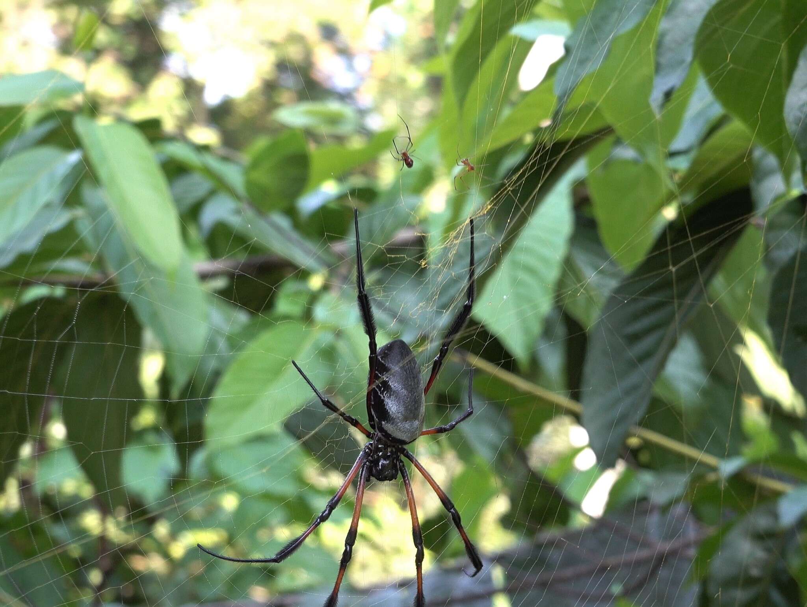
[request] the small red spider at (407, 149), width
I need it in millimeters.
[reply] About 7 millimeters, judging by the image.
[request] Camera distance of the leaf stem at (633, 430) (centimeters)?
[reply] Roughly 34.7 centimeters from the viewpoint.
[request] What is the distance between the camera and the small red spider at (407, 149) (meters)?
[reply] About 0.320 meters.
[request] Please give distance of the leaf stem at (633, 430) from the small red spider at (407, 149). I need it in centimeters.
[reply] 13.1 centimeters or so.
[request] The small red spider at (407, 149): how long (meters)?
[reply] Looks like 0.018 meters.
